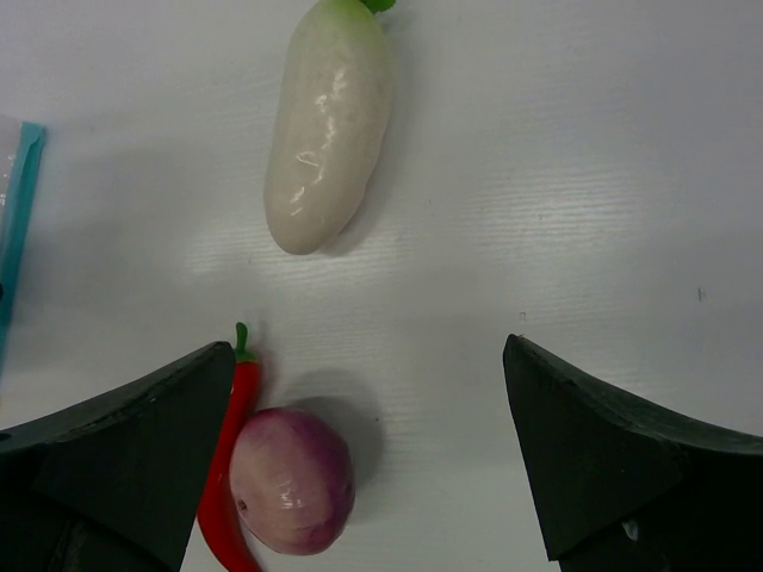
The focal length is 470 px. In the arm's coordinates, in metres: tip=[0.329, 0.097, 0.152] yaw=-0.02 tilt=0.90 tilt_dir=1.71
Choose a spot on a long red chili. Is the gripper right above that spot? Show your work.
Long red chili: pixel (218, 515)
Where the gripper would land: (419, 324)
Gap right in the picture ~ -0.124 m
Gap up in the picture ~ -0.116 m
Picture right, in the arm's axes = (cos(yaw), sin(yaw)) = (cos(-0.02), sin(-0.02)) = (1.000, -0.020)
Picture up, in the arm's axes = (-sin(yaw), cos(yaw)) = (0.020, 1.000)
Move = gap right * picture right + gap up * picture up = -0.124 * (1.000, -0.020) + (-0.116) * (0.020, 1.000) = (-0.126, -0.114) m
New position = tip + move = (0.329, 0.097) + (-0.126, -0.114) = (0.203, -0.017) m
Distance to move = sqrt((-0.126)**2 + (-0.114)**2) = 0.170 m
Lined up (within 0.02 m)? 0.170 >= 0.02, so no
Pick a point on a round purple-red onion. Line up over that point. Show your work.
Round purple-red onion: pixel (292, 487)
Where the gripper would land: (419, 324)
Gap right in the picture ~ -0.055 m
Gap up in the picture ~ -0.074 m
Picture right, in the arm's axes = (cos(yaw), sin(yaw)) = (cos(-0.02), sin(-0.02)) = (1.000, -0.020)
Picture up, in the arm's axes = (-sin(yaw), cos(yaw)) = (0.020, 1.000)
Move = gap right * picture right + gap up * picture up = -0.055 * (1.000, -0.020) + (-0.074) * (0.020, 1.000) = (-0.056, -0.073) m
New position = tip + move = (0.329, 0.097) + (-0.056, -0.073) = (0.273, 0.024) m
Distance to move = sqrt((-0.056)**2 + (-0.073)**2) = 0.092 m
Lined up to begin with (within 0.02 m)? 0.092 >= 0.02, so no
